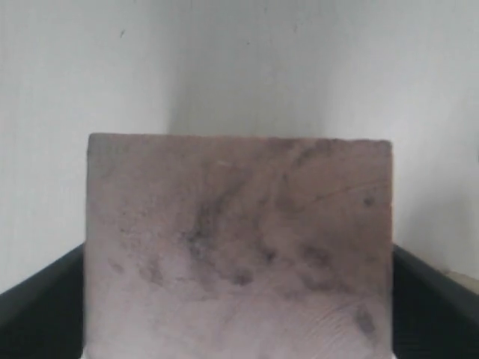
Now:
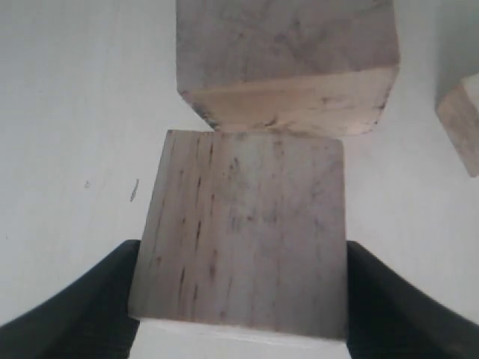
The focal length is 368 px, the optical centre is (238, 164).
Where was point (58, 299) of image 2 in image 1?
on the gripper
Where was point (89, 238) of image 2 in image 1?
out of view
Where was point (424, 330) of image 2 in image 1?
on the gripper
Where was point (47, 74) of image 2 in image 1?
out of view
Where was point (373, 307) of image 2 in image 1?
on the gripper
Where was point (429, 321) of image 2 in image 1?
on the gripper
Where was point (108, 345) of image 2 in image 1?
on the gripper
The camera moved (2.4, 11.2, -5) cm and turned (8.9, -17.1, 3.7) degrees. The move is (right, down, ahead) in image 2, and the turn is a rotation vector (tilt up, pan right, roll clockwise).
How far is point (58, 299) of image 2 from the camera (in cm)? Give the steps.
Match in image 1: it moves with the camera, so can't triangulate
Depth by eye ≈ 7.9 cm
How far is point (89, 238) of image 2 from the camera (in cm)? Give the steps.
Match in image 1: out of view, so can't triangulate
Depth by eye ≈ 22.2 cm
